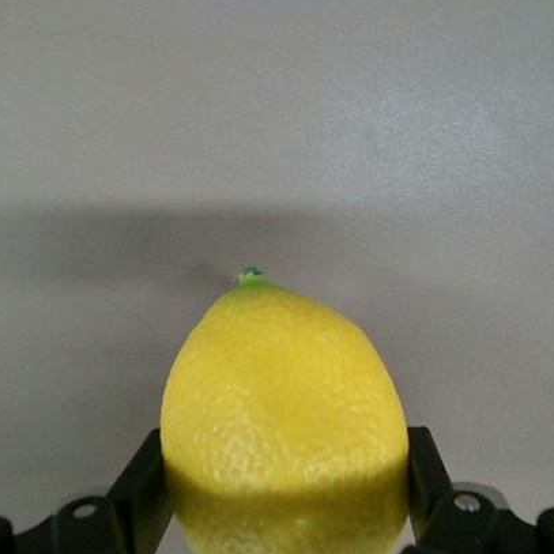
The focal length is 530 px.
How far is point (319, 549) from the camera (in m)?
0.12
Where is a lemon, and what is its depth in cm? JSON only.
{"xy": [285, 429], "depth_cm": 11.9}
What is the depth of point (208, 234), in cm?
21.1
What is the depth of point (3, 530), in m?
0.10
